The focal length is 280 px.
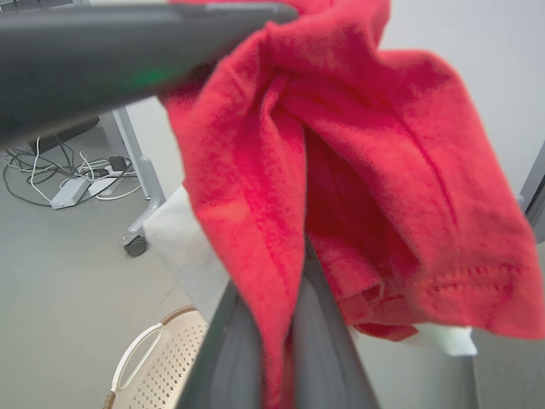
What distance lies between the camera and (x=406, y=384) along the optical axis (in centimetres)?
50.7

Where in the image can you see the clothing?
(374, 171)

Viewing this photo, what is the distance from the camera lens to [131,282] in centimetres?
76.7

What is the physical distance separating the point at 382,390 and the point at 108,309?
656mm

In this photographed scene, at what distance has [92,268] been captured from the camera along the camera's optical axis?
819 millimetres

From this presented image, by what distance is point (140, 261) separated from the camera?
830mm

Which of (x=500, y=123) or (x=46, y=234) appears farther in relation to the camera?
(x=46, y=234)

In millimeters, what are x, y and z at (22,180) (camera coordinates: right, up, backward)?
(-1210, 117, -1318)

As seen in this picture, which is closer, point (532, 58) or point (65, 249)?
point (532, 58)

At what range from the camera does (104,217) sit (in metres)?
1.026

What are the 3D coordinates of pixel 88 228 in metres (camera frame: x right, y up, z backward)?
(-0.651, -0.084, -0.981)

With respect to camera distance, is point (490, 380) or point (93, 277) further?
point (93, 277)

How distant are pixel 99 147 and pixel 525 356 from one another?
186.0 cm

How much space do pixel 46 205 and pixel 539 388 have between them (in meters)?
1.500

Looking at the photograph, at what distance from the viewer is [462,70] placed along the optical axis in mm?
463

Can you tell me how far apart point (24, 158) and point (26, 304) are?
3.865 ft

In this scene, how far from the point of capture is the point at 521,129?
0.483 meters

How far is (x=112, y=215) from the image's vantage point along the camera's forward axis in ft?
3.392
